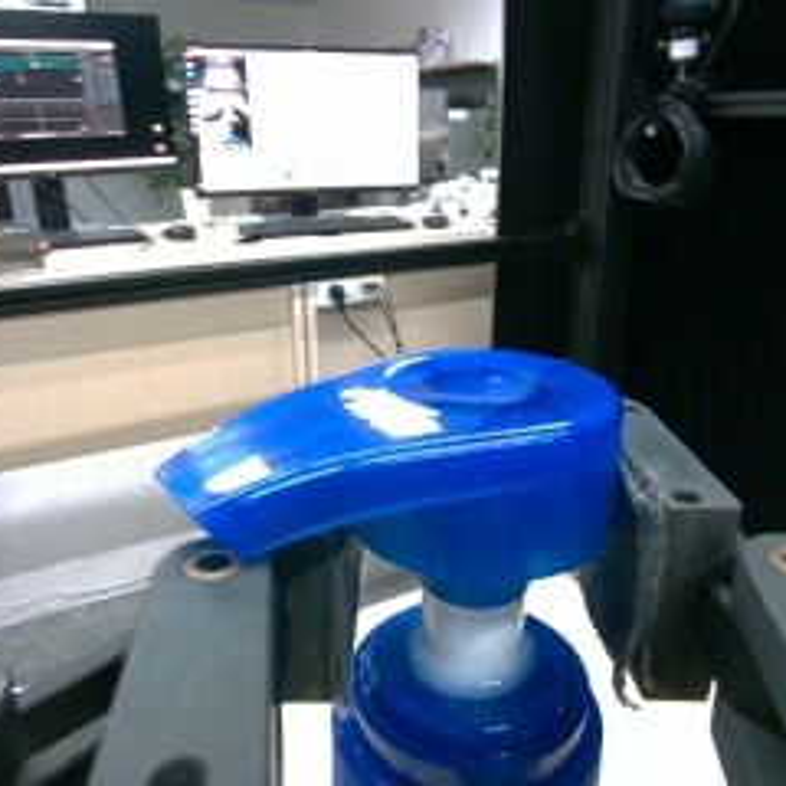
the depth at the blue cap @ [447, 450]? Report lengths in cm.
Relative to the camera, the blue cap @ [447, 450] sits at a depth of 7.3 cm.
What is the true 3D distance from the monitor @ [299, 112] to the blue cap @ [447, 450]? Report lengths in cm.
The straight-line distance between the monitor @ [299, 112] and the blue cap @ [447, 450] is 189.4 cm.
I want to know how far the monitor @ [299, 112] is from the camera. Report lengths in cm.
Measured from the camera, the monitor @ [299, 112] is 180.2 cm away.
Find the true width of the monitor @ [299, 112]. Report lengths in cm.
For the monitor @ [299, 112], the width is 34.8 cm.
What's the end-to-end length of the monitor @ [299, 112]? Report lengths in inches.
The real-world length of the monitor @ [299, 112] comes to approximately 23.3 in.
